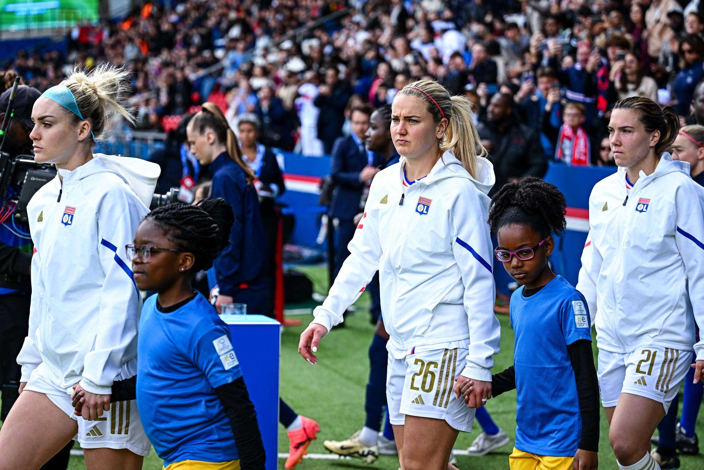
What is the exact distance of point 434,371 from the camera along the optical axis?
3.12m

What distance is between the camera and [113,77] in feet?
11.2

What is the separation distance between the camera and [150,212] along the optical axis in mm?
2940

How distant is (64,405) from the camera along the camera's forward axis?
306cm

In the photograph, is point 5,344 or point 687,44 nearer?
point 5,344

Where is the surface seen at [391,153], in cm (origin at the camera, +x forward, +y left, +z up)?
(561, -26, 53)

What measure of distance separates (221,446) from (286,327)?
19.6 ft

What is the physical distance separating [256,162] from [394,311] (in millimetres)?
5181

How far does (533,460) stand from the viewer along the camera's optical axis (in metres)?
3.11

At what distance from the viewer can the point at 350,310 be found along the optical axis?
368 inches

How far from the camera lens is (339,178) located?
8.08 metres

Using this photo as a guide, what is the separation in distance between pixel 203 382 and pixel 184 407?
100 mm

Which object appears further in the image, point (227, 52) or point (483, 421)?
point (227, 52)

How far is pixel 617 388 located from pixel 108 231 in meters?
2.16

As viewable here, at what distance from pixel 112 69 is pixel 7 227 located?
1027 mm

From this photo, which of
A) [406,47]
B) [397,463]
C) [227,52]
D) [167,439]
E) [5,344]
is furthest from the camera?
[227,52]

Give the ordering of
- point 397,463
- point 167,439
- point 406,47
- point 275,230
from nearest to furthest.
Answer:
point 167,439
point 397,463
point 275,230
point 406,47

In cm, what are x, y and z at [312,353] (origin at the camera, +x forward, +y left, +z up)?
(336, 15, -46)

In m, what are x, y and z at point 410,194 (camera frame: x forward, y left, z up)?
(3.28, -0.22, 0.15)

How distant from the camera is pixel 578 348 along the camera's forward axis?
299 centimetres

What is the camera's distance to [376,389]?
4.98 meters

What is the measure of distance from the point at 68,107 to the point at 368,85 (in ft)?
35.4

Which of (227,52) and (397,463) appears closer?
(397,463)
